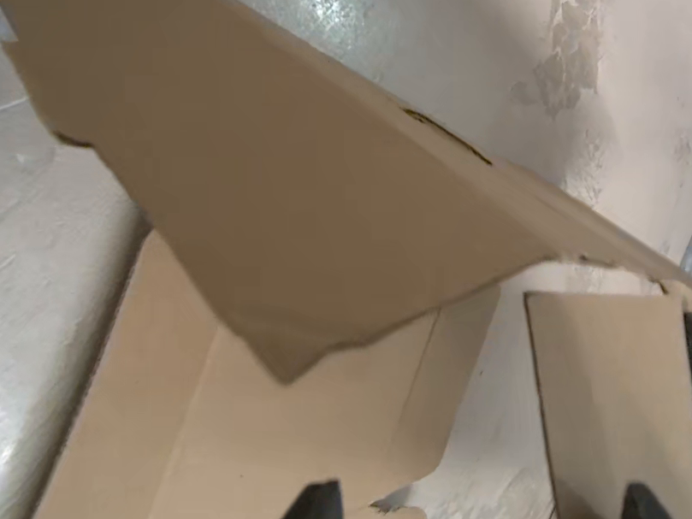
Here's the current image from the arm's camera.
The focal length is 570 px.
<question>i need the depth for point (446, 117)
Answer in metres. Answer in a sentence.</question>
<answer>The estimated depth of point (446, 117) from the camera is 0.278 metres.</answer>
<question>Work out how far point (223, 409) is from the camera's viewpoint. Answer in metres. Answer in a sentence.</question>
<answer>Seen from the camera, point (223, 409) lies at a depth of 0.249 metres.</answer>
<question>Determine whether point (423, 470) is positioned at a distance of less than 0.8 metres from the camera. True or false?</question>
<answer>true</answer>
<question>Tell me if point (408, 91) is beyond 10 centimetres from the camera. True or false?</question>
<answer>true</answer>
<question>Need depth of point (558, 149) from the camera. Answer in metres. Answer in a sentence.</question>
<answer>Seen from the camera, point (558, 149) lies at a depth of 0.366 metres.</answer>
